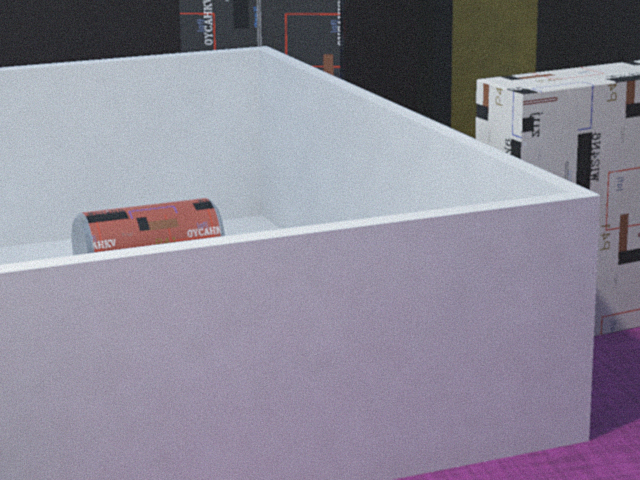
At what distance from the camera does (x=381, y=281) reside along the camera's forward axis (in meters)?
0.933

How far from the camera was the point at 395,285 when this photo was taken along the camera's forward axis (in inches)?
36.93

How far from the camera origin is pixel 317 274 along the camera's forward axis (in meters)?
0.915

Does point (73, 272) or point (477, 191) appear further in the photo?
point (477, 191)

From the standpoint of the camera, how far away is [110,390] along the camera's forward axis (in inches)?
34.79

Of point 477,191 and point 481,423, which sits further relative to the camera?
point 477,191

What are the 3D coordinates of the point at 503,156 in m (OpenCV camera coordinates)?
(0.128, -0.058, 1.077)

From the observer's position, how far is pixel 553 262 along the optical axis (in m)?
0.978

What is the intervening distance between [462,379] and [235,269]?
17.7cm

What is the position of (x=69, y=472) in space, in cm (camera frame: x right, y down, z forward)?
(-14.4, 13.4, 88.8)

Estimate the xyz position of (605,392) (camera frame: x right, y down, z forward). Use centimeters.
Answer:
(20.5, 11.0, 110.7)

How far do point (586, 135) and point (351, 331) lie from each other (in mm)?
317

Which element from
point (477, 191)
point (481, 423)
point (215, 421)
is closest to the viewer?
point (215, 421)

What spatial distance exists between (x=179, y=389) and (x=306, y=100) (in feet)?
1.769

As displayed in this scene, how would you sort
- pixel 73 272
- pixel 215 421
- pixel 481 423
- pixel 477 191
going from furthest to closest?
pixel 477 191 > pixel 481 423 > pixel 215 421 > pixel 73 272

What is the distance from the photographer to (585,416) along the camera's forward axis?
3.351ft

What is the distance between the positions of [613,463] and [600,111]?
0.292 meters

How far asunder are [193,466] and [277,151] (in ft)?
1.974

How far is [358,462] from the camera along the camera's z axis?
962 mm

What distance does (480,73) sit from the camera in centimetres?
515.2

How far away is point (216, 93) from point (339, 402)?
60.3cm

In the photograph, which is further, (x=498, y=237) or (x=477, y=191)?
(x=477, y=191)

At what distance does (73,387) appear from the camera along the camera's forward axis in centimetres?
87.4
